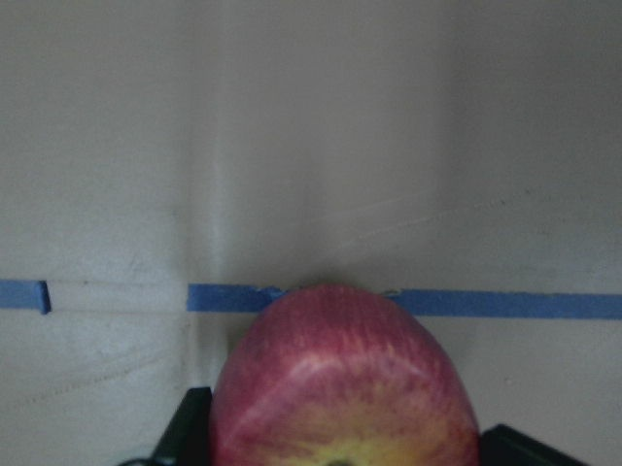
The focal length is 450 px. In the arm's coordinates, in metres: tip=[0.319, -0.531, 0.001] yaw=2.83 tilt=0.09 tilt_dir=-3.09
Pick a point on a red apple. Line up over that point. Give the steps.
Red apple: pixel (335, 379)
Spot straight below the gripper: (343, 387)
Gap right in the picture ≈ -0.009 m
Gap up in the picture ≈ 0.024 m
Picture right, in the arm's axes = (cos(yaw), sin(yaw)) = (cos(2.83), sin(2.83)) = (-0.952, 0.307)
Picture up, in the arm's axes = (-sin(yaw), cos(yaw)) = (-0.307, -0.952)
Move = gap right * picture right + gap up * picture up = -0.009 * (-0.952, 0.307) + 0.024 * (-0.307, -0.952) = (0.001, -0.026) m
Goal = tip + move = (0.319, -0.531) + (0.001, -0.026) = (0.320, -0.557) m
Distance to move = sqrt(0.001^2 + (-0.026)^2) = 0.026 m
Already lined up (within 0.02 m)? 0.026 >= 0.02, so no
